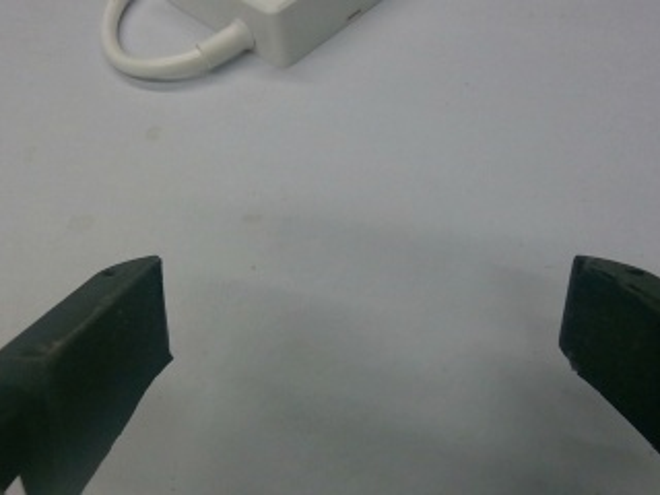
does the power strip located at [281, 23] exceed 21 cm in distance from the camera No.
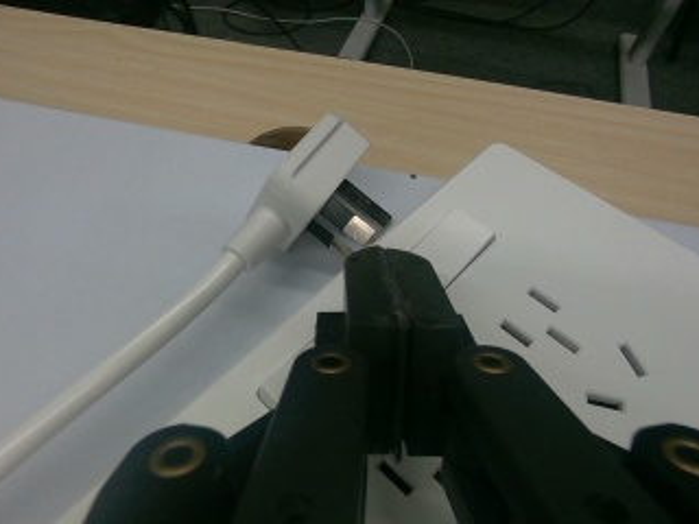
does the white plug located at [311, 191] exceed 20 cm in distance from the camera No.
